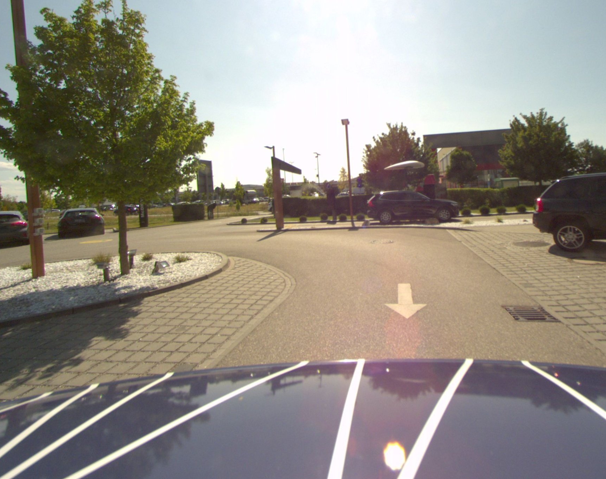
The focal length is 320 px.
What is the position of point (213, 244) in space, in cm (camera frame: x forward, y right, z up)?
(1250, -305, -13)

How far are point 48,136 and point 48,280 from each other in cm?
376

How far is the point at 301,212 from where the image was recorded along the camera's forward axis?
24588 mm

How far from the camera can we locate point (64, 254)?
12.7 meters

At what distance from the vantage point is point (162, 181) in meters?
6.20

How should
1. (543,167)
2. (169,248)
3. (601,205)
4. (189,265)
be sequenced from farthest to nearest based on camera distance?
(543,167)
(169,248)
(189,265)
(601,205)

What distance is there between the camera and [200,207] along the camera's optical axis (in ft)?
89.8

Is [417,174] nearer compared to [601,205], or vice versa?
[601,205]

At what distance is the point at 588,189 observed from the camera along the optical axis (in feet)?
18.6

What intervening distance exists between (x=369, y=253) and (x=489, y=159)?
182 feet

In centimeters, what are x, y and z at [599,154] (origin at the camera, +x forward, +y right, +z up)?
(4009, 4516, 1256)

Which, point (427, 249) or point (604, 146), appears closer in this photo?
point (427, 249)

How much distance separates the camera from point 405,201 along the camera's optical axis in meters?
15.0

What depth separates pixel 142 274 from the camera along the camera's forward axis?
7713 mm

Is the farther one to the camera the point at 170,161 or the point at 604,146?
the point at 604,146

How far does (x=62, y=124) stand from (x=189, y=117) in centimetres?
196

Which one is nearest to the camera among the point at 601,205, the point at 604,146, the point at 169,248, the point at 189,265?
the point at 601,205

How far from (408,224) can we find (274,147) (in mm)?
15189

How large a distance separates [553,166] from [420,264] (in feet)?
57.4

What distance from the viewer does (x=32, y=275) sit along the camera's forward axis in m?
7.51

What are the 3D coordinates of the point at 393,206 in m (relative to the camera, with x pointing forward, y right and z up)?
(15.04, 4.50, 1.61)

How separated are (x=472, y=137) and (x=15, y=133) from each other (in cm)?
6042

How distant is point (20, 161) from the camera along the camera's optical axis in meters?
5.43
